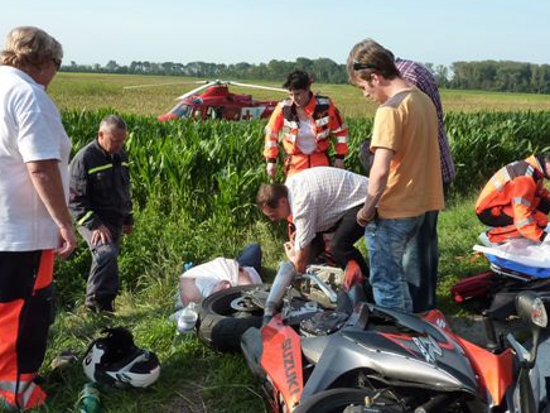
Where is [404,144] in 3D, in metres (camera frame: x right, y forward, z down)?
(0.82, 3.94, -0.39)

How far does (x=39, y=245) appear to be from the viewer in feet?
11.2

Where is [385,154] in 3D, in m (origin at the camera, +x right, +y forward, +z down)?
(0.68, 3.82, -0.32)

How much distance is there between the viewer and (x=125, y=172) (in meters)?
5.75

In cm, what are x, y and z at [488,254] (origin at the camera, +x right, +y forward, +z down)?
(186, 536, 42)

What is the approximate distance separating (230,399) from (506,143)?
11.3 metres

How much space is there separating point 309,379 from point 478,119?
14612 millimetres

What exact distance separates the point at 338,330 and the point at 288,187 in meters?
1.47

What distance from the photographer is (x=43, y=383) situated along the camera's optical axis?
12.3ft

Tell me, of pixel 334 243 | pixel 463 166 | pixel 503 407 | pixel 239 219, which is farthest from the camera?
pixel 463 166

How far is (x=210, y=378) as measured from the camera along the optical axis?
12.6 feet

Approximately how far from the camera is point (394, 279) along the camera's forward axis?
4177 millimetres

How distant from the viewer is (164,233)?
725 cm

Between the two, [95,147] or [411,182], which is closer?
[411,182]

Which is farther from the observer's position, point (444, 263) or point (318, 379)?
point (444, 263)

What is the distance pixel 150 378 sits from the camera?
12.0 feet

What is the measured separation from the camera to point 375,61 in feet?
12.8

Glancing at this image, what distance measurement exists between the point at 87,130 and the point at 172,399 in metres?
9.31

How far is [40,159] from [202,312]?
65.3 inches

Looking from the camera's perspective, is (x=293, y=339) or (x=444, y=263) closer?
(x=293, y=339)

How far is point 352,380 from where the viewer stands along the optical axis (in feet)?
9.71

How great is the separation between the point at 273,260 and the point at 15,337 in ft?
11.8

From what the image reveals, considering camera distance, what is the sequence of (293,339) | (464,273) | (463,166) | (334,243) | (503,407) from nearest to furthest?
1. (503,407)
2. (293,339)
3. (334,243)
4. (464,273)
5. (463,166)
